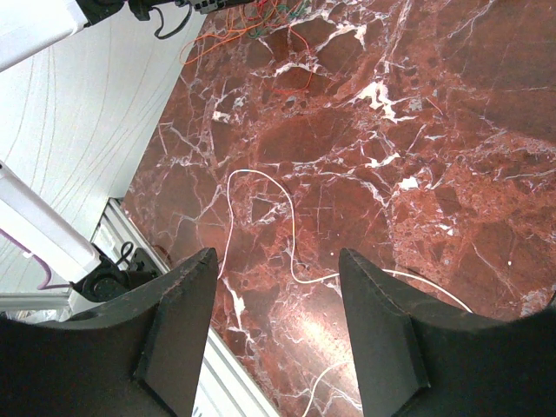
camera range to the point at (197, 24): 728mm
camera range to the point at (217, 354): 505mm
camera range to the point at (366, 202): 406mm
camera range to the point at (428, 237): 354mm
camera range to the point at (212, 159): 606mm
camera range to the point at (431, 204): 358mm
